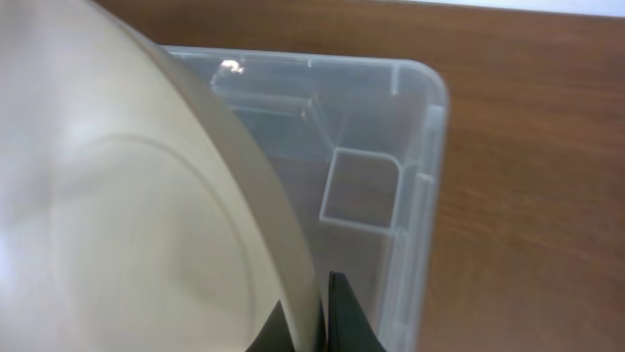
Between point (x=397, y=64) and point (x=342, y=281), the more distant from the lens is point (x=397, y=64).
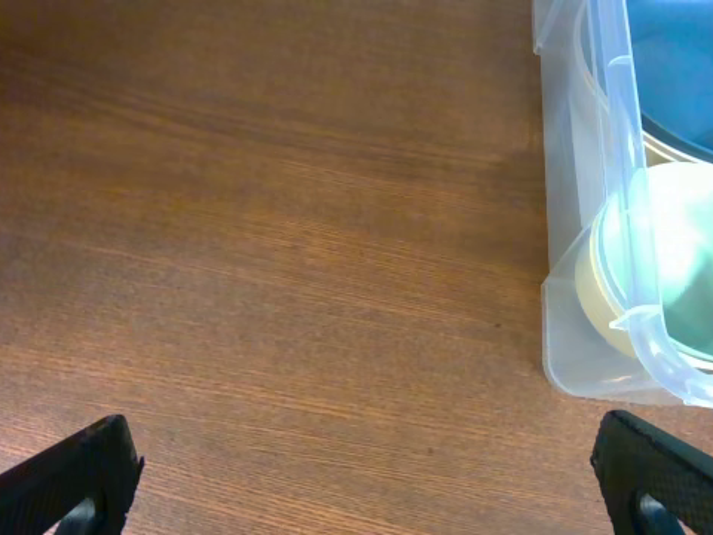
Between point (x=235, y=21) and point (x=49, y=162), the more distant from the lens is point (x=235, y=21).
